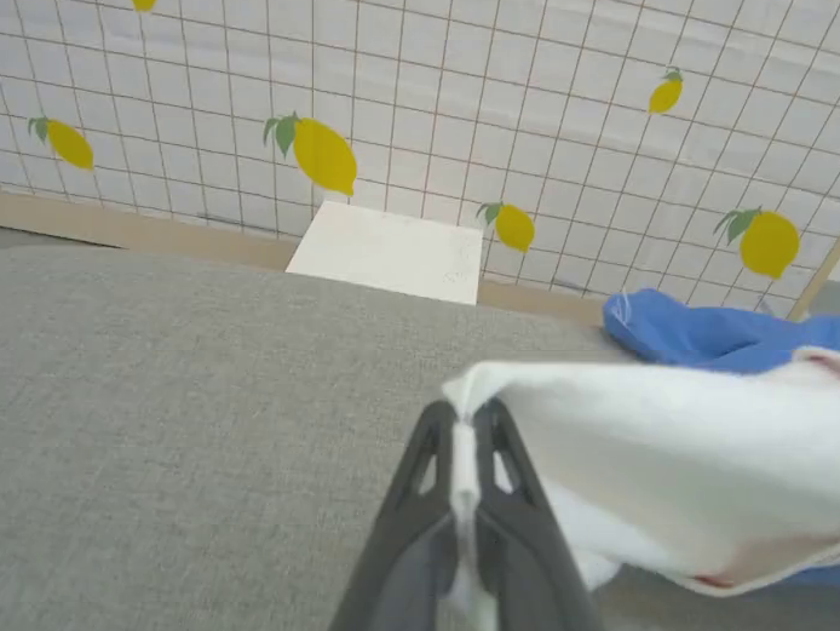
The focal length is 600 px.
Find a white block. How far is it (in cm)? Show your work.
Location: (370, 248)
Endpoints: (304, 235), (481, 267)
Size in the image = sqrt((481 - 304)^2 + (267 - 235)^2) = 180 px
True size: about 20.2 cm
Depth = focal length * true size / size in the image = 600 * 20.2 / 180 = 67.3 cm
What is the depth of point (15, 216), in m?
0.778
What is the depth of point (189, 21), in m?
0.598
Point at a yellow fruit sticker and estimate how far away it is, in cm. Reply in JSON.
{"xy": [767, 248], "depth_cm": 70.4}
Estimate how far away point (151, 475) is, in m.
0.203
